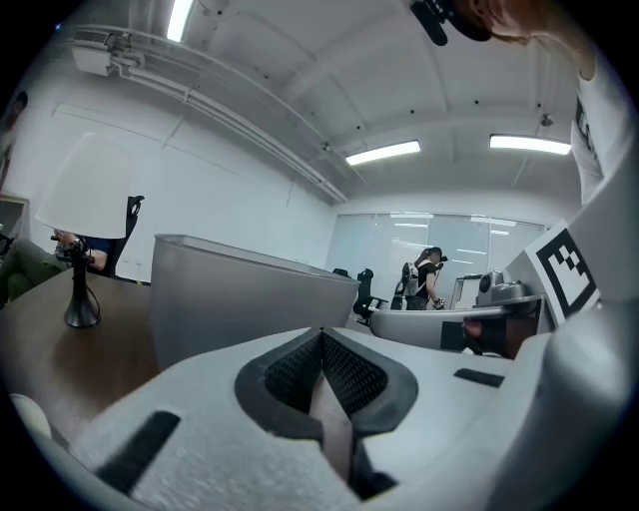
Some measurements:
**What's the range from the camera to point <340, 172>?
1: 3.28 meters
2: 5.15 meters**
1

**Relative to the camera, is point <279, 152> nearer than point <380, 215>?
1: Yes
2: No**
1

**depth from camera for point <418, 228>
1: 0.30 meters
2: 0.60 meters
3: 1.22 meters
4: 2.47 meters**
4

**which is nearer, point <246, 163> or point <284, 228>
1: point <284, 228>
2: point <246, 163>**
2

